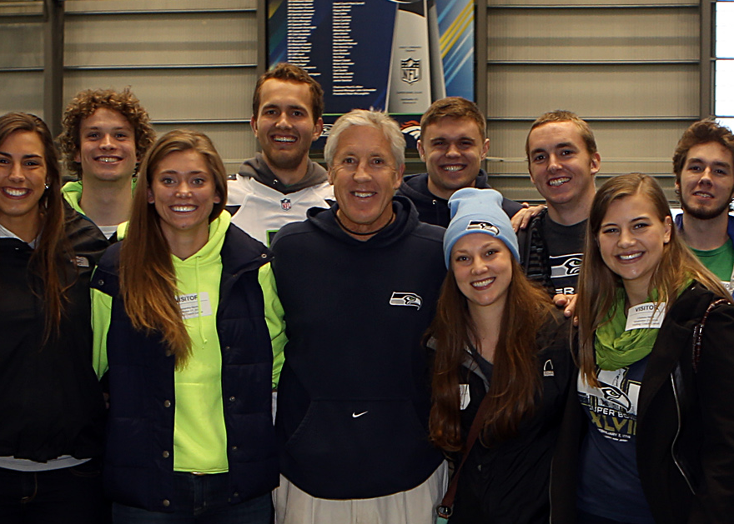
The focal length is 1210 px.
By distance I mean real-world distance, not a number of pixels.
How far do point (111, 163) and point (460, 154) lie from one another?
3.74 ft

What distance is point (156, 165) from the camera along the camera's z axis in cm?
334

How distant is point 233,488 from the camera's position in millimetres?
3255

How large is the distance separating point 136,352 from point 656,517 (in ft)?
4.72

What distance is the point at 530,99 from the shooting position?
20.3 meters

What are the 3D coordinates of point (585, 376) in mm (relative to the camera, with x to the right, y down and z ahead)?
(560, 292, 3076)

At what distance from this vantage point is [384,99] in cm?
1988

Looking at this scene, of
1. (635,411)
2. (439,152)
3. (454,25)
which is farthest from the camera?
(454,25)

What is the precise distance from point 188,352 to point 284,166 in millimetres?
1191

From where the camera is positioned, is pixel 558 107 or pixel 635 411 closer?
pixel 635 411

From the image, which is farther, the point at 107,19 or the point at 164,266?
the point at 107,19

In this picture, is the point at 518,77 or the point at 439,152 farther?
the point at 518,77

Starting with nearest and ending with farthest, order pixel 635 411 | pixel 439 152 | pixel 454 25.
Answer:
pixel 635 411
pixel 439 152
pixel 454 25

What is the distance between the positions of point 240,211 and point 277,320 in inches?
43.6

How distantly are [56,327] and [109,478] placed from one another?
0.42 metres

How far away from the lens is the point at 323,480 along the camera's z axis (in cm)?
328

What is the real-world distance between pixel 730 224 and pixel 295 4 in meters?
17.1

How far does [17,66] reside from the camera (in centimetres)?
2222

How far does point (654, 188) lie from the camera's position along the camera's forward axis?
3.06 m

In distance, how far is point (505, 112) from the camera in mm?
20472

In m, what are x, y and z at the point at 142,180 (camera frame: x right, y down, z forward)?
(-0.59, -0.21, 3.35)

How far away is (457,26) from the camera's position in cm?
1993

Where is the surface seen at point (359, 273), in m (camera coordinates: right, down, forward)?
(-0.02, 0.03, 3.34)
